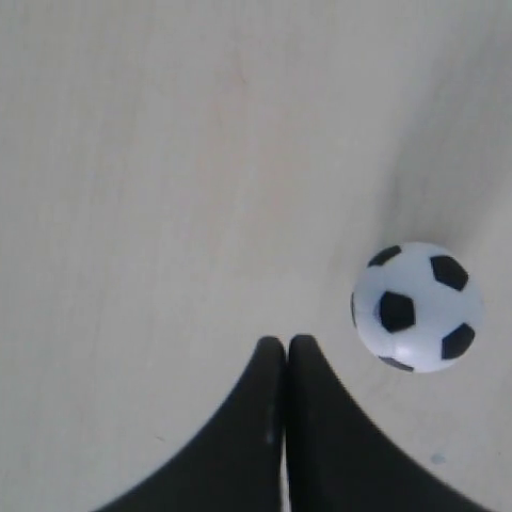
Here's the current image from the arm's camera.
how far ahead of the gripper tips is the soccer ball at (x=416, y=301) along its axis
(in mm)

12

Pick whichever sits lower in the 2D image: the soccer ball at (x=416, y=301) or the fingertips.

the fingertips

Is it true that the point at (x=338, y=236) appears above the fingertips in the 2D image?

yes

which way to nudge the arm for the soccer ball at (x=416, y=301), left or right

right

